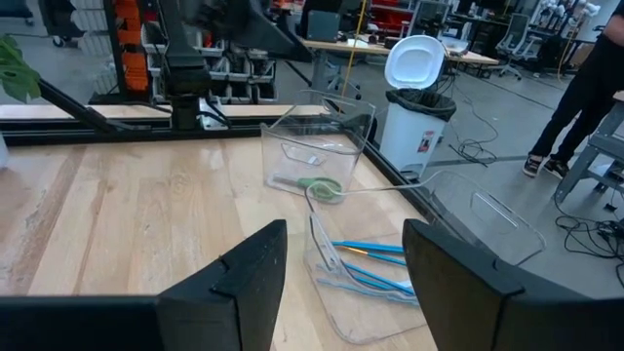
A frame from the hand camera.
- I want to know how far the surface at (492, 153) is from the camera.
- 2.93 meters
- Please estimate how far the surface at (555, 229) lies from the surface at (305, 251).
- 2.27 meters
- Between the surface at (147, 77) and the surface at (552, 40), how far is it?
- 5.86 meters
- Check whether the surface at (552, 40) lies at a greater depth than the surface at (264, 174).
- yes
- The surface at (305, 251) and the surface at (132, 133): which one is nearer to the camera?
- the surface at (305, 251)
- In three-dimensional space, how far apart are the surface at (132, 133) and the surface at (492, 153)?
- 3.08 meters
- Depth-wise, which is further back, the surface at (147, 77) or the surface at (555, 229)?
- the surface at (147, 77)
